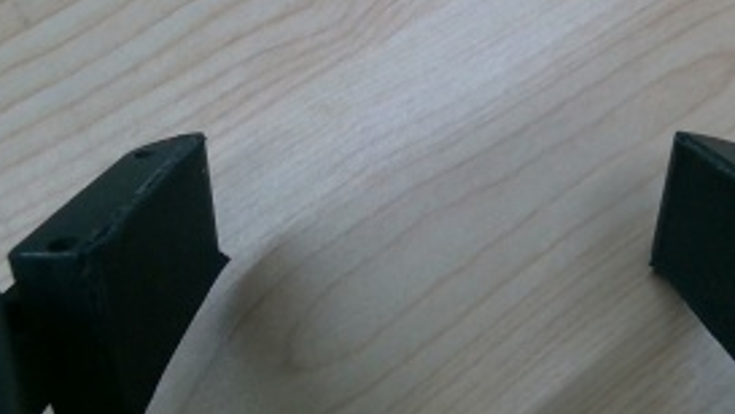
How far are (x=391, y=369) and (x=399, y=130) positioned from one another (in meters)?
0.05

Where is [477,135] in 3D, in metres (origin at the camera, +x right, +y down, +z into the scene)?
(0.022, -0.014, 0.114)

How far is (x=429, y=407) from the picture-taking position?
0.324 ft

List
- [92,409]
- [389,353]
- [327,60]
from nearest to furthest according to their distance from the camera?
[92,409], [389,353], [327,60]

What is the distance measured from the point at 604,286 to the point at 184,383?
0.08 metres

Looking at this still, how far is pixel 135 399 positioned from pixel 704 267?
0.08 meters

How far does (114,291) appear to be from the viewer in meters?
0.07

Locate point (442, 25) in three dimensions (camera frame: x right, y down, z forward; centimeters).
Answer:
(1.6, -3.9, 12.4)

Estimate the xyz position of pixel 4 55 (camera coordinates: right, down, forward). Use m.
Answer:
(-0.083, -0.035, 0.136)

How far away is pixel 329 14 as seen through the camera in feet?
0.42

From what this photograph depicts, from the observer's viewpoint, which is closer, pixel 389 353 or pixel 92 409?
pixel 92 409

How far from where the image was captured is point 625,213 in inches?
4.15

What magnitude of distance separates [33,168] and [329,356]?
0.07 m

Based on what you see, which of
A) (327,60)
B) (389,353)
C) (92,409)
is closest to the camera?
(92,409)

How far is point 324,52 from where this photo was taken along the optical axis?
12.6 cm

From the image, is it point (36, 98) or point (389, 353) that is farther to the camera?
point (36, 98)

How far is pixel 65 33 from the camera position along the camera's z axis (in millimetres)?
137

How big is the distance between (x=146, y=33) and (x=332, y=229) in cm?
6.5

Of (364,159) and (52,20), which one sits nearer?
(364,159)

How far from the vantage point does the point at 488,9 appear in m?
0.12

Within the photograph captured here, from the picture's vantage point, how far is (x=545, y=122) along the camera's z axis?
0.11 metres

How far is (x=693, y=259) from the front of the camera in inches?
3.32

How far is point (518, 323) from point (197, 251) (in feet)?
0.18
